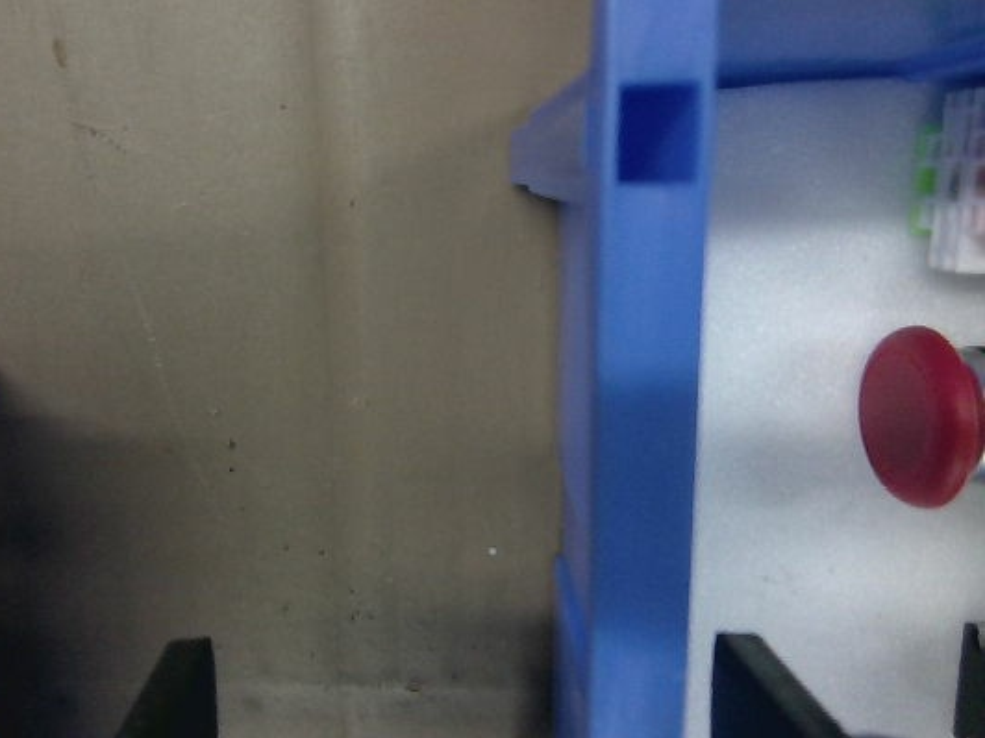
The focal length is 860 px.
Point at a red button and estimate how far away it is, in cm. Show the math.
Position in the image: (919, 411)
Opposite edges: (921, 326), (921, 507)
Size in pixels = 507 - 326 = 181 px
Real size ≈ 4.4 cm
Distance from the camera = focal length * real size / size in pixels = 860 * 4.4 / 181 = 20.9 cm
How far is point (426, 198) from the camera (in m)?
0.223
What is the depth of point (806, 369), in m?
0.222
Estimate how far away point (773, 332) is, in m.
0.221
